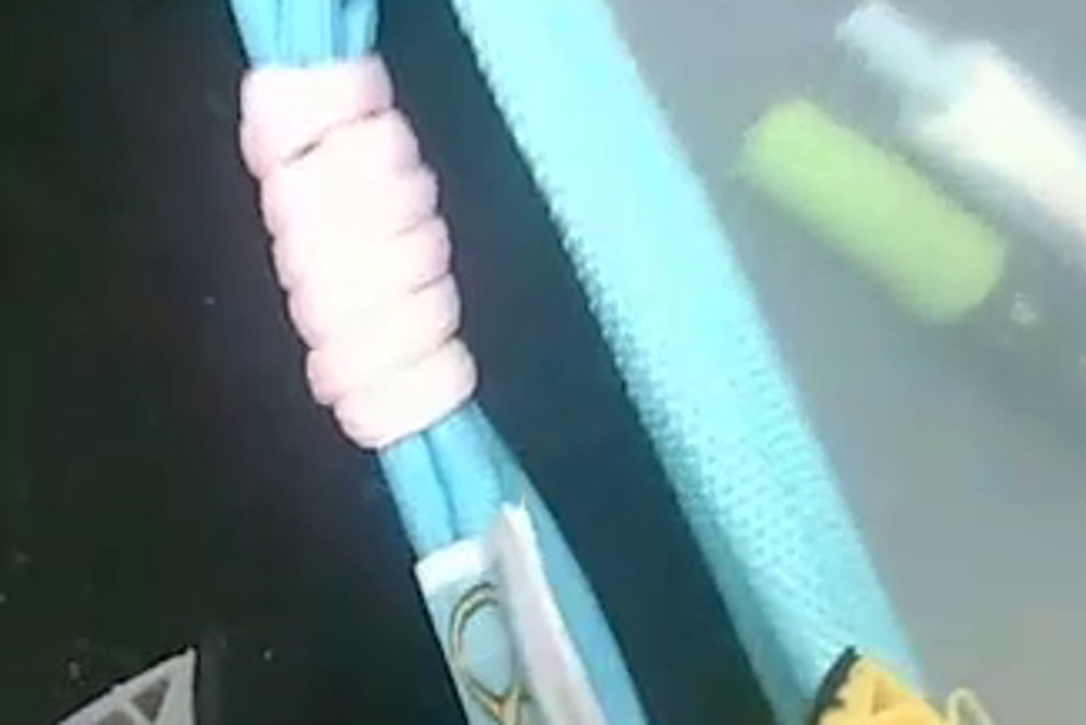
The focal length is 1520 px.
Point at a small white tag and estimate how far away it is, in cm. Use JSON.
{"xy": [539, 699], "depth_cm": 13.3}
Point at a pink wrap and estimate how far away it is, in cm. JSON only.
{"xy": [352, 248], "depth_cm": 12.9}
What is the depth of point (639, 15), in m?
0.151
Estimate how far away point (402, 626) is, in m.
0.147
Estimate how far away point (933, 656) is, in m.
0.161
